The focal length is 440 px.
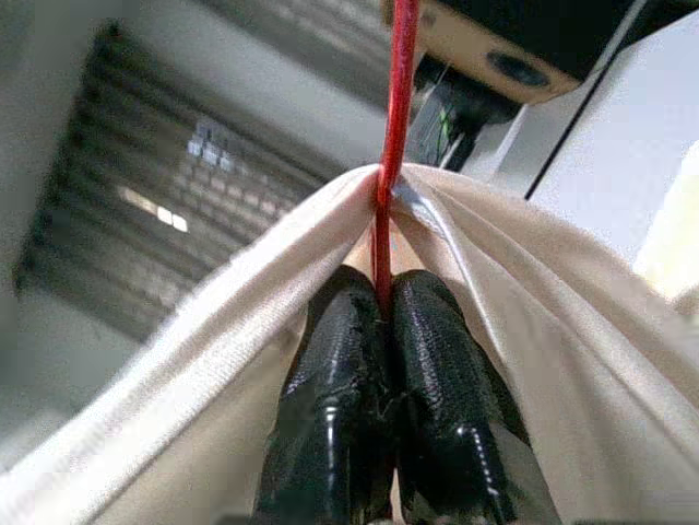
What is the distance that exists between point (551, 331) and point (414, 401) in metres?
0.050

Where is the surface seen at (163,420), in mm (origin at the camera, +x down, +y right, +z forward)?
(27, -31, 71)

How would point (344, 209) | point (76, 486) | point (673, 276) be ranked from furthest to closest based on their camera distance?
point (673, 276), point (344, 209), point (76, 486)

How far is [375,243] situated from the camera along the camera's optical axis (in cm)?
9.6

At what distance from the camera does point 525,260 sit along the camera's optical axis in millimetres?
106

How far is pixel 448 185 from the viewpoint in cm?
11.2

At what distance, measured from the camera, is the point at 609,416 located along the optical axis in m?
0.089

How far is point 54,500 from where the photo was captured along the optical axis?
0.068 meters

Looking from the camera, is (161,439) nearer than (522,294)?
Yes

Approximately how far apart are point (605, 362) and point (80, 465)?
103mm

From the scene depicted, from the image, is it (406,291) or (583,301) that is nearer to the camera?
(406,291)

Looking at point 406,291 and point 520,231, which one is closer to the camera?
point 406,291

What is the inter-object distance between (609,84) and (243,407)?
661mm

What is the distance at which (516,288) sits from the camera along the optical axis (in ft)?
0.324

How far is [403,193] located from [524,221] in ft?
0.133

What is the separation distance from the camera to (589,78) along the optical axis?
64.8 centimetres

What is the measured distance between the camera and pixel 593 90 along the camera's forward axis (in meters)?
0.614

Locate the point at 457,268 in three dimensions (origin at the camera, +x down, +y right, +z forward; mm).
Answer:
(2, 24, 97)

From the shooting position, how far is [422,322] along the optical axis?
0.071 meters

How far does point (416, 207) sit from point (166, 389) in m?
0.062

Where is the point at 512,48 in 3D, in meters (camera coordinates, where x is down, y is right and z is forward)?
(-0.310, 0.241, 0.642)

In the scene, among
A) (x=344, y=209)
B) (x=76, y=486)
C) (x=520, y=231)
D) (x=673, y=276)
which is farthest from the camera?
(x=673, y=276)

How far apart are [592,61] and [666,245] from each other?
1.552 ft
